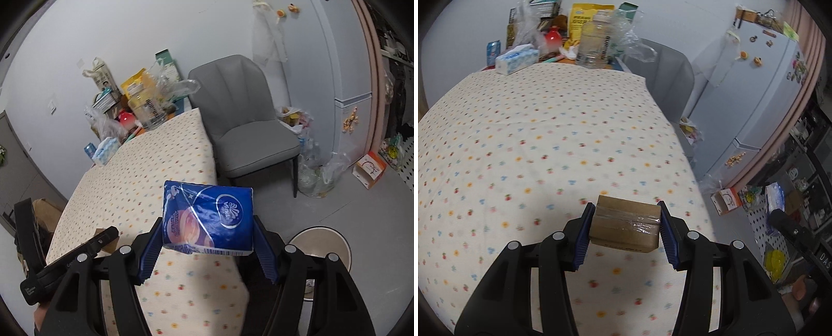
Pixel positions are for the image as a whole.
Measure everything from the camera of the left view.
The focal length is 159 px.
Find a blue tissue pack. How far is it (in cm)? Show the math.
Location: (207, 219)
Edge pixels: (162, 216), (253, 221)
Span in the image = sqrt((253 - 162)^2 + (221 - 216)^2) = 91 px
Physical span ≈ 6.8 cm
Depth = focal length * physical span / span in the image = 159 * 6.8 / 91 = 11.9 cm
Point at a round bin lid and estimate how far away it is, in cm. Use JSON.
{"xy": [321, 245], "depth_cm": 44.4}
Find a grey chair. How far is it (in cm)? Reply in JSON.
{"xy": [243, 124], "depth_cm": 99.8}
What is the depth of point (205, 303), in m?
0.137
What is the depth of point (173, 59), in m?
0.815
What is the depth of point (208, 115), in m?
0.918
